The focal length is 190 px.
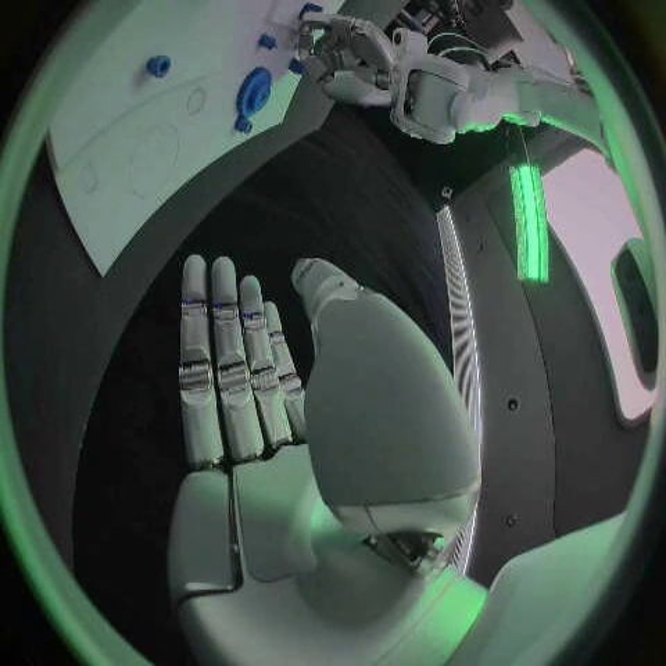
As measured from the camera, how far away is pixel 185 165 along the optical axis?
0.149m

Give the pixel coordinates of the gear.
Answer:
(254, 90)

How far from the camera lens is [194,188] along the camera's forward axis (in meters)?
0.199

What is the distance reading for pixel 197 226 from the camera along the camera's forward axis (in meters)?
0.265

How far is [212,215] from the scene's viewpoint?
285mm

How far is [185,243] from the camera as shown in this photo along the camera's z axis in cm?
24.8

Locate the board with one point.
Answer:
(132, 132)

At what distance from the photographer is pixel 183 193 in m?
0.184
